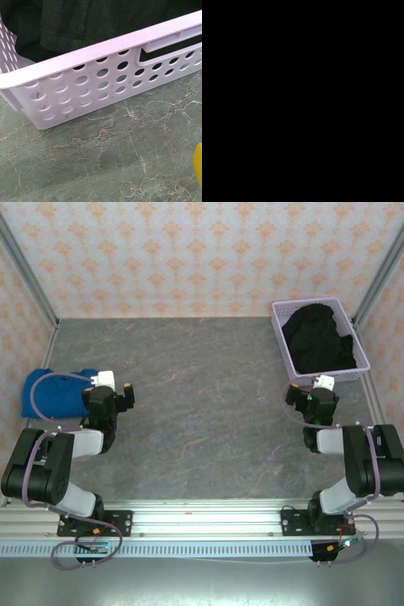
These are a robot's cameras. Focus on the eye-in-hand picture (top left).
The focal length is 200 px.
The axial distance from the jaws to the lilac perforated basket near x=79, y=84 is 4.9 cm.
